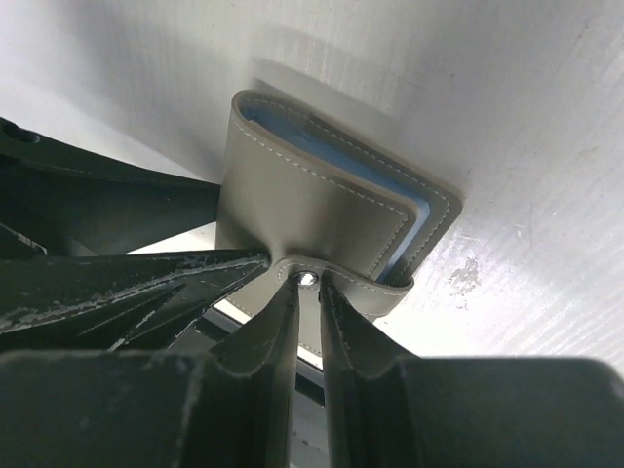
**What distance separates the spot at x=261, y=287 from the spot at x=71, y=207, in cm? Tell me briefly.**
The distance separating the spot at x=261, y=287 and the spot at x=71, y=207 is roughly 7.9 cm.

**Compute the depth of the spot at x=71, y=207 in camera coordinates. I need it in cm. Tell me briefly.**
From where the picture was taken, the spot at x=71, y=207 is about 13.7 cm away.

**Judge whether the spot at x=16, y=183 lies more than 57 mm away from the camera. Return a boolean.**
true

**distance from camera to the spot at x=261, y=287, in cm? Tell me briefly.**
The depth of the spot at x=261, y=287 is 16.5 cm.

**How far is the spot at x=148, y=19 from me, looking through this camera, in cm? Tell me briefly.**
The camera sees the spot at x=148, y=19 at a depth of 13.8 cm.

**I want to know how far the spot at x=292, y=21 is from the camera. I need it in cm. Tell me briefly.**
The camera sees the spot at x=292, y=21 at a depth of 11.5 cm.

